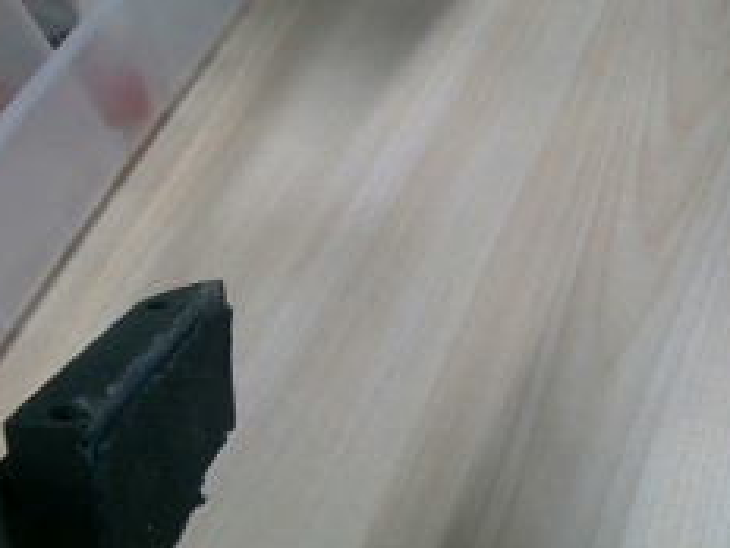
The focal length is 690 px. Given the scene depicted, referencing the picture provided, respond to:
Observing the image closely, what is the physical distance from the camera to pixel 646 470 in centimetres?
15.1

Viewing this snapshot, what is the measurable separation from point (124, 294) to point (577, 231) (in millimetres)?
119

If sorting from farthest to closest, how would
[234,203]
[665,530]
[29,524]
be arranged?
[234,203] → [665,530] → [29,524]

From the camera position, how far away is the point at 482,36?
0.218 meters

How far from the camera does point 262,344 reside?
0.171 m

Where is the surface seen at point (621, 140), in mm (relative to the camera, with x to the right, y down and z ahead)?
(76, -40, 195)

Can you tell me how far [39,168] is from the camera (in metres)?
0.155

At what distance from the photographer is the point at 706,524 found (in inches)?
5.69

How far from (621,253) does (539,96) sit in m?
0.057

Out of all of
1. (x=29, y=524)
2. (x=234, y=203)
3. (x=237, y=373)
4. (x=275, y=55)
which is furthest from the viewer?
(x=275, y=55)

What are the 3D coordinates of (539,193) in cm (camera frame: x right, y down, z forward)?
(4.9, -2.3, 18.8)

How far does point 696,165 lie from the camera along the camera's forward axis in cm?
18.9

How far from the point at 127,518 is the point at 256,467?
8.9 cm

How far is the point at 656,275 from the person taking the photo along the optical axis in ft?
0.571

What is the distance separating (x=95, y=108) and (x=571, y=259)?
123mm

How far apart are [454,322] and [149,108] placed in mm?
100

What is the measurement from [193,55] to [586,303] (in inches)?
5.13

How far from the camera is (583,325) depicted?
0.553 feet

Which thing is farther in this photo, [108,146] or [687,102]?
[687,102]

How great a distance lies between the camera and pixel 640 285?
17.3 cm

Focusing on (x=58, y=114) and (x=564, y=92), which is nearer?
(x=58, y=114)

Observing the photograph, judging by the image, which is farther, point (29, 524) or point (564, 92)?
point (564, 92)

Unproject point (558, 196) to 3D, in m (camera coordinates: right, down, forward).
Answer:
(0.054, -0.022, 0.187)
